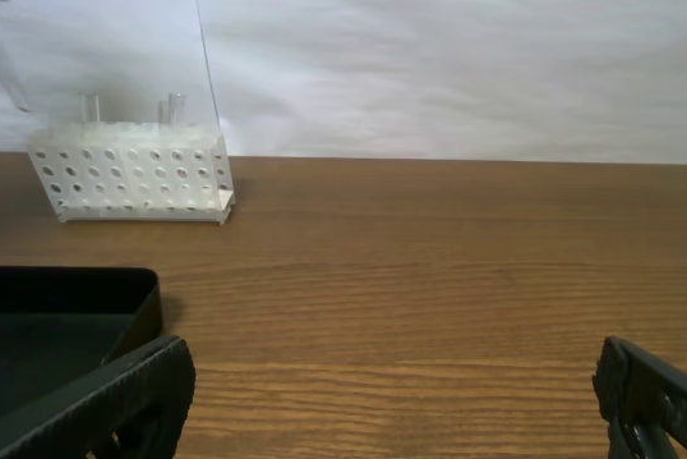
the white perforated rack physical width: 10.3 centimeters
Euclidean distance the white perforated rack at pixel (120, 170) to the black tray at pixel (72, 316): 16.4 centimeters
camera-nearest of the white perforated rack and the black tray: the black tray
